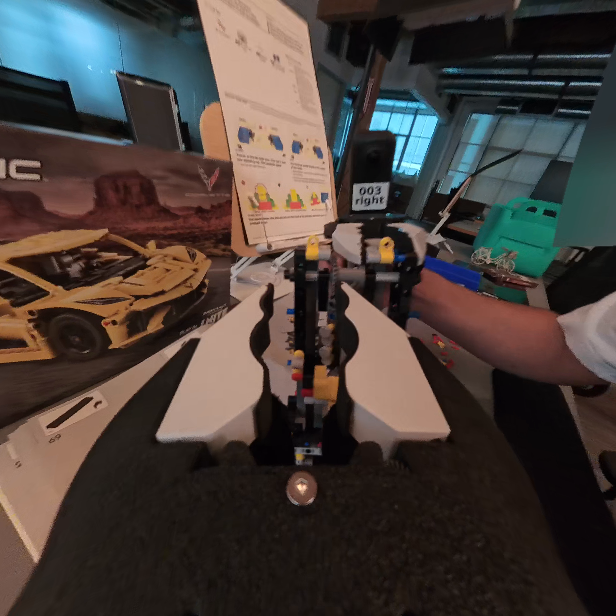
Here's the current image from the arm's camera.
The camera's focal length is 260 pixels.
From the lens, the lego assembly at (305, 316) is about 179 mm away.
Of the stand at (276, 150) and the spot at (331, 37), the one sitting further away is the spot at (331, 37).
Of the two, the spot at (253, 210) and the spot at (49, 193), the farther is the spot at (253, 210).
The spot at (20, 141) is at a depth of 198 mm.
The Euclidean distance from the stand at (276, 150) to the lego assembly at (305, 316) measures 442 mm.
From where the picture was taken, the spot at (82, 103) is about 2632 mm away.
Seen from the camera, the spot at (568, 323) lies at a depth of 353 mm.
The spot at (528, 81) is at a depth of 4357 mm.
